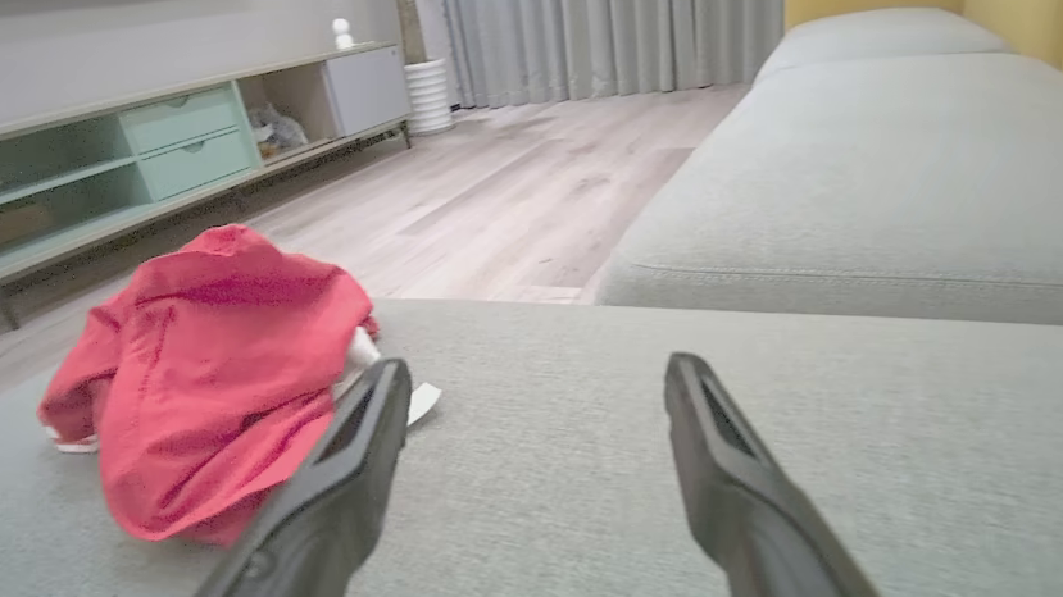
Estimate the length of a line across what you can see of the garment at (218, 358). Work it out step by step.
Physical span ~ 15.6 cm
Endpoints: (107, 503), (300, 254)
Span in the image = sqrt((300 - 107)**2 + (503 - 254)**2) = 315 px
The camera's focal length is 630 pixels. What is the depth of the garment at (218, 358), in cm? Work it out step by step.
Depth = focal length * physical span / span in the image = 630 * 15.6 / 315 = 31.2 cm
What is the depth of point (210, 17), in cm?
244.6
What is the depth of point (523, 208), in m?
1.95
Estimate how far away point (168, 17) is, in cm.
229.2
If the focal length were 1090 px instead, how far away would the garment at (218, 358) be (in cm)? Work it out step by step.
Depth = focal length * physical span / span in the image = 1090 * 15.6 / 315 = 54.0 cm
